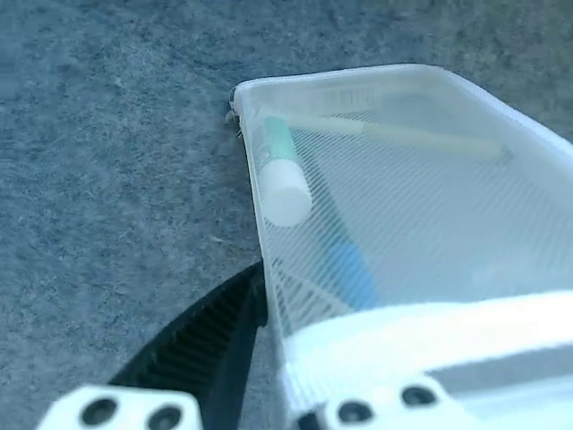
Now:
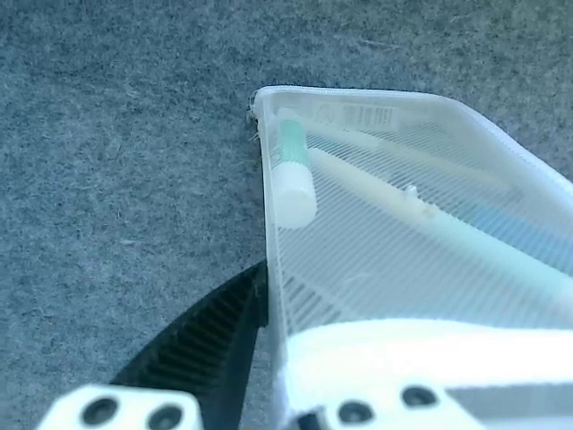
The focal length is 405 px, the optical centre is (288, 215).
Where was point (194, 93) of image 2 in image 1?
hidden
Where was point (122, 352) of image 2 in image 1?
hidden
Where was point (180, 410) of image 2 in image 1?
on the gripper
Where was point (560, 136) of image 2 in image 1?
out of view
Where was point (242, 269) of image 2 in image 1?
hidden
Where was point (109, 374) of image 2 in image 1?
hidden
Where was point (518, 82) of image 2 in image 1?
out of view
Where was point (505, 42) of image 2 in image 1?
out of view
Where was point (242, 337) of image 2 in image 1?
on the gripper
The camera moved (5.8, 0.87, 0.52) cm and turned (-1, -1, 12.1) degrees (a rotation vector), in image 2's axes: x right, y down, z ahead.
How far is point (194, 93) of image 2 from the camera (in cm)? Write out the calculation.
In image 1: hidden, so can't triangulate
Estimated depth: about 26.9 cm
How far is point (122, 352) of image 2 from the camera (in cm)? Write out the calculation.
In image 1: hidden, so can't triangulate
Estimated depth: about 29.4 cm
